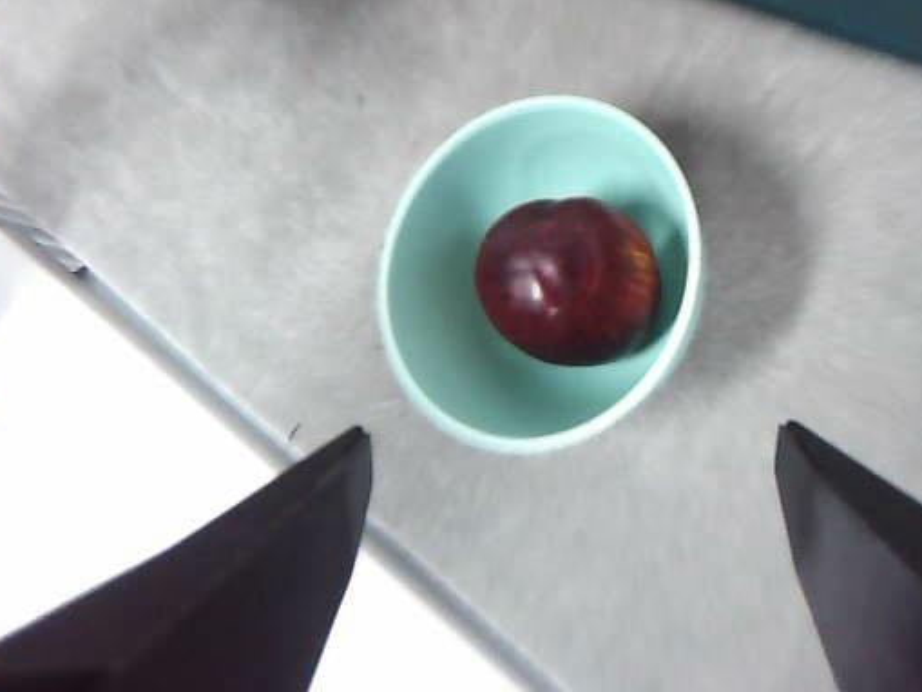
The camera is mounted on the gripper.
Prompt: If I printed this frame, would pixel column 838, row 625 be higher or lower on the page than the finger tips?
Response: lower

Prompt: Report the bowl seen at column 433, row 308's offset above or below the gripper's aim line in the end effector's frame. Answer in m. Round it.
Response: 0.07 down

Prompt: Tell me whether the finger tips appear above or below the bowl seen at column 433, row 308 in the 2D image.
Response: below

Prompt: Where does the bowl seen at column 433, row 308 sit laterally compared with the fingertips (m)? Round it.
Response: 0.06 left

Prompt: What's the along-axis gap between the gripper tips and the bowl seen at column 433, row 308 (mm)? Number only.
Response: 190

